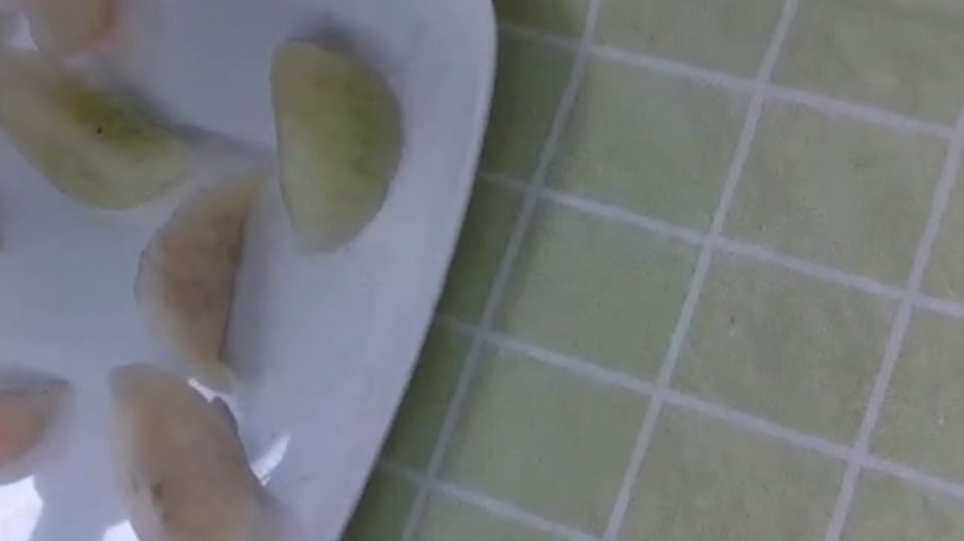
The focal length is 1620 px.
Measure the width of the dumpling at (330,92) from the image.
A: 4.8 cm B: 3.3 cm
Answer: B: 3.3 cm
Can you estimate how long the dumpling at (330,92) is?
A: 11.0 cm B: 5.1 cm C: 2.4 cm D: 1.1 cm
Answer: B: 5.1 cm
